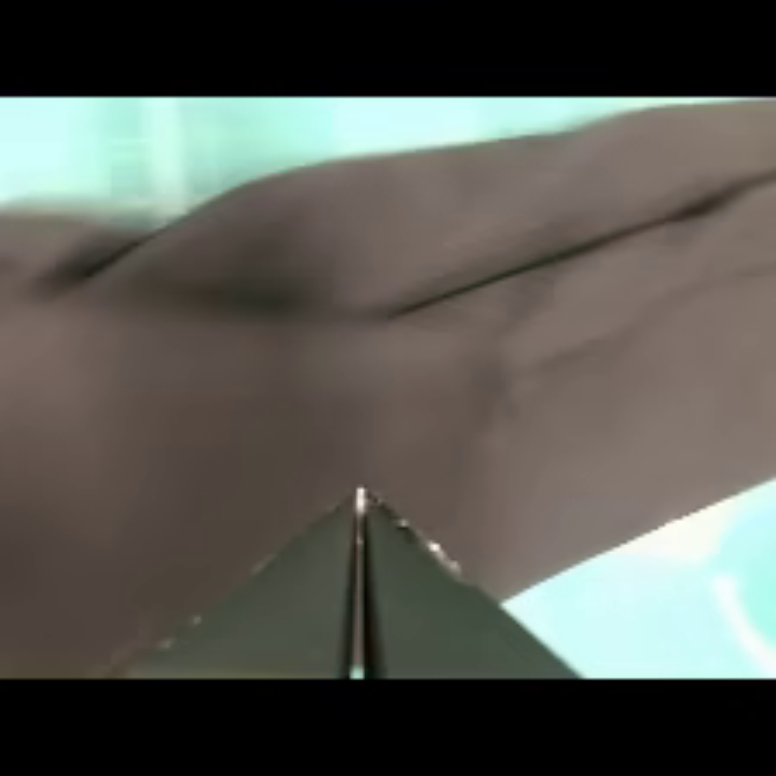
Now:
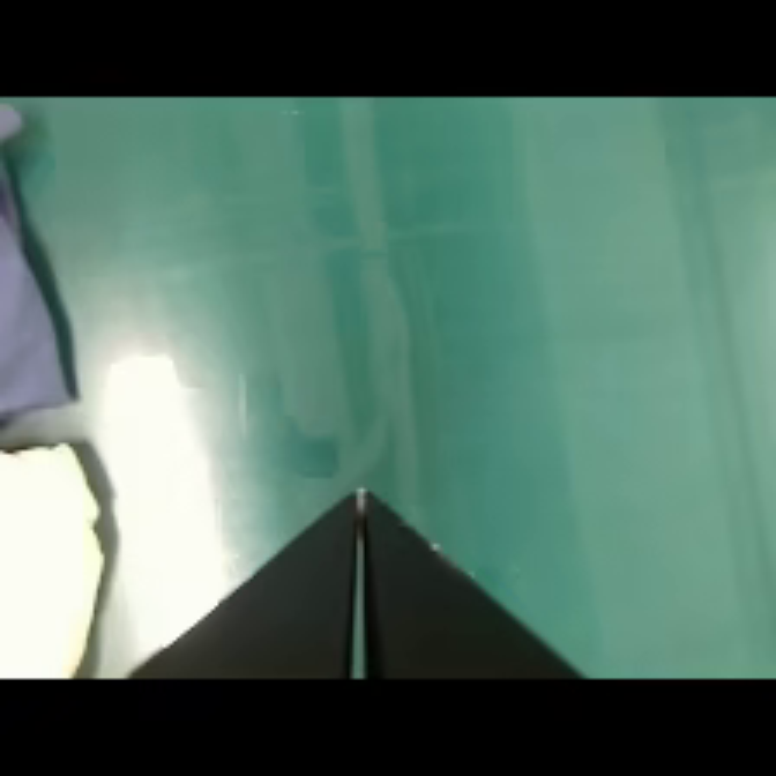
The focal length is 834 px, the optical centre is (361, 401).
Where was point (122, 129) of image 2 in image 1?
out of view
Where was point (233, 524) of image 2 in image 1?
out of view
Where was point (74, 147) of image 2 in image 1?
out of view
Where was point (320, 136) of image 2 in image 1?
out of view
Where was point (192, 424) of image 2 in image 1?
out of view
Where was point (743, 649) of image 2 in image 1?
out of view
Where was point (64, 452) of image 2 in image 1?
out of view
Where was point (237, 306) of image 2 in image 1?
out of view
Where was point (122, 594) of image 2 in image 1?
out of view
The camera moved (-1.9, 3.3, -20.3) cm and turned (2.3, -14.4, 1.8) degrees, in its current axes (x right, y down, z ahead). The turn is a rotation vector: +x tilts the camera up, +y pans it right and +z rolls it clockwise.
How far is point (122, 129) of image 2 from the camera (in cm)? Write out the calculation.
Match in image 1: out of view, so can't triangulate
Depth by eye ≈ 43.6 cm
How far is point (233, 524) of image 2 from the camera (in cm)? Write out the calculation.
Match in image 1: out of view, so can't triangulate
Depth by eye ≈ 44.0 cm
